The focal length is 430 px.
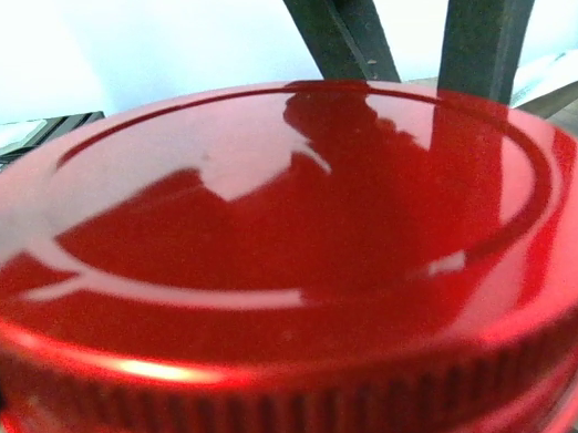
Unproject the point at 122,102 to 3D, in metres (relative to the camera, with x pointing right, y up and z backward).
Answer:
(-0.219, 0.150, -0.580)

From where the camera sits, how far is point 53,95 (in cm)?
56.4

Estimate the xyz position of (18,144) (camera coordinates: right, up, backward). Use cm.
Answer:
(-29.8, 7.9, -48.5)

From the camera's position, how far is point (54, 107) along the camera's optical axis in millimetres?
571

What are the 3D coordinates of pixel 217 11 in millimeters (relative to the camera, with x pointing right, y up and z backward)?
(-88, 253, -546)

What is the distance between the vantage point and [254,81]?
591mm

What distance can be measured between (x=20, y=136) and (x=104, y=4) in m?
0.184

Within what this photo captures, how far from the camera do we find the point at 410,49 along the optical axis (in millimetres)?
601

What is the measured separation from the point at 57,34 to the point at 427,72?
48.6 centimetres

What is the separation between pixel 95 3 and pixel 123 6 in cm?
3.1

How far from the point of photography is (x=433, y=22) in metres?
0.589

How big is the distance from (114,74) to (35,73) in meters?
0.093

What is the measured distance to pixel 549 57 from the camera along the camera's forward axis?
0.347 meters

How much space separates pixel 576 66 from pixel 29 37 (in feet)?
1.884

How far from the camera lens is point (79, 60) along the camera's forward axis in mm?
549

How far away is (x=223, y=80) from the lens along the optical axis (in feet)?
1.918

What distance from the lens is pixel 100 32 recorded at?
0.538 m

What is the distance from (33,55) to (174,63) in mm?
166
